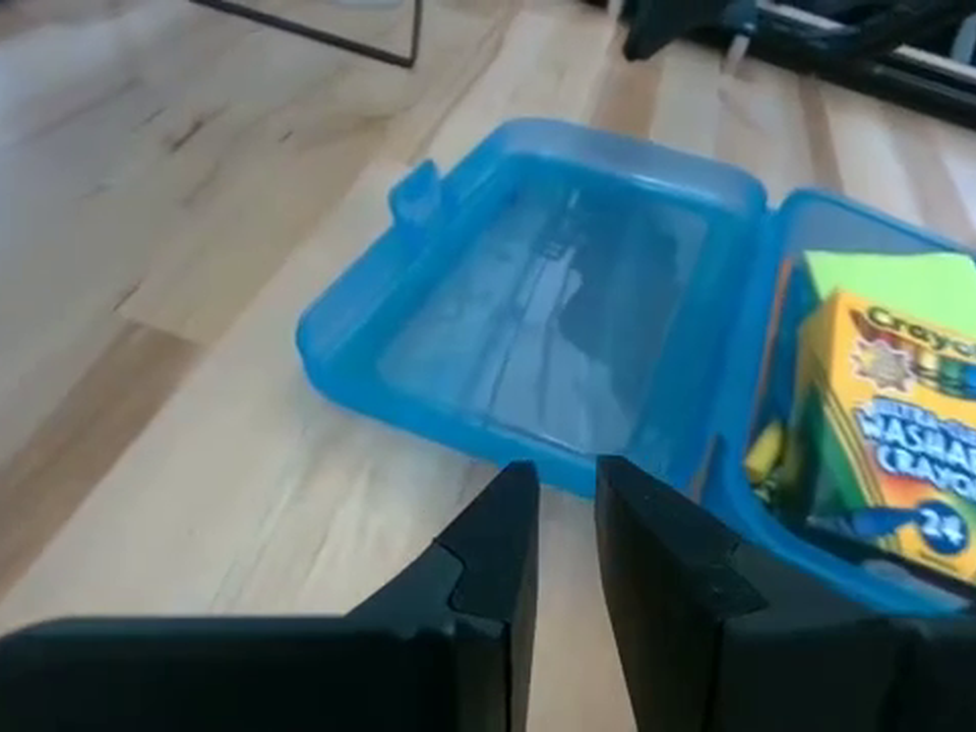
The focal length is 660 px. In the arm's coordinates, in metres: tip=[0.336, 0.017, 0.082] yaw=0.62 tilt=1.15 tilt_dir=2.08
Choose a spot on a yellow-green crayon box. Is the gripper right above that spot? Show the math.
Yellow-green crayon box: at (916, 415)
Going straight down, the gripper lands at: (464, 685)
Gap right in the picture: about 0.131 m
Gap up in the picture: about 0.071 m
Picture right, in the arm's axes = (cos(yaw), sin(yaw)) = (cos(0.62), sin(0.62)) = (0.814, 0.581)
Picture up, in the arm's axes = (-sin(yaw), cos(yaw)) = (-0.581, 0.814)
Move = gap right * picture right + gap up * picture up = 0.131 * (0.814, 0.581) + 0.071 * (-0.581, 0.814) = (0.065, 0.134) m
New position = tip + move = (0.336, 0.017) + (0.065, 0.134) = (0.401, 0.151) m
Distance to move = sqrt(0.065^2 + 0.134^2) = 0.149 m
Lined up (within 0.02 m)? 0.149 >= 0.02, so no
